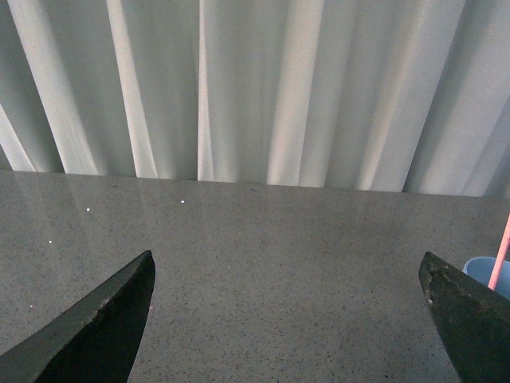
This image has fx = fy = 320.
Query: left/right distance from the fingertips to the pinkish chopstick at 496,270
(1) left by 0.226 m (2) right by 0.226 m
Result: (2)
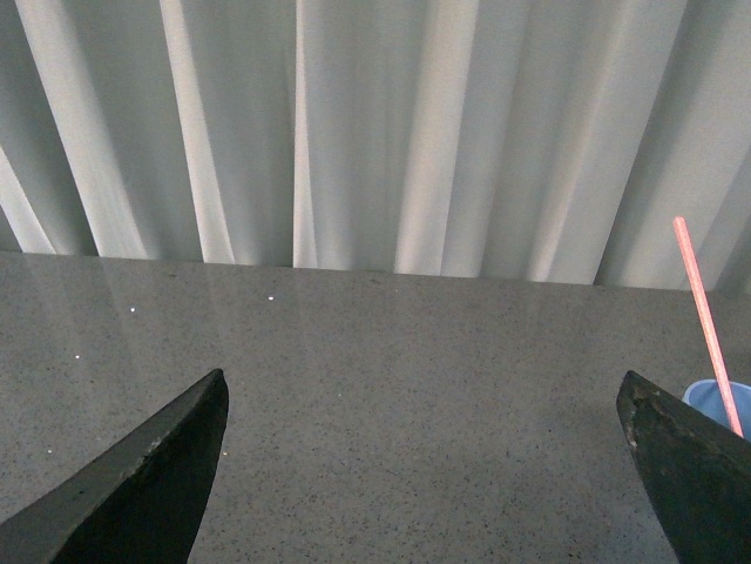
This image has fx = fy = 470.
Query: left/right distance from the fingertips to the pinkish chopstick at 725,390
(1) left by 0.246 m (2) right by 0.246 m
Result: (2)
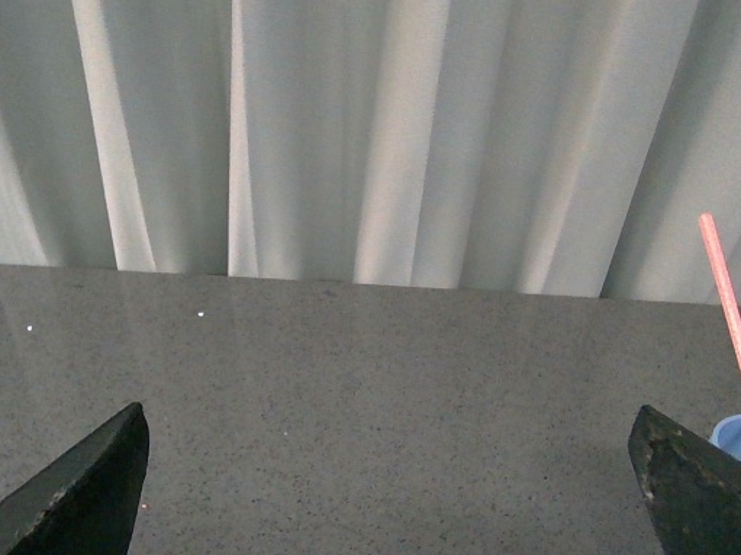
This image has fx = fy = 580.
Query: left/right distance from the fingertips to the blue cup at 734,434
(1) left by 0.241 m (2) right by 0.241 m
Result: (2)
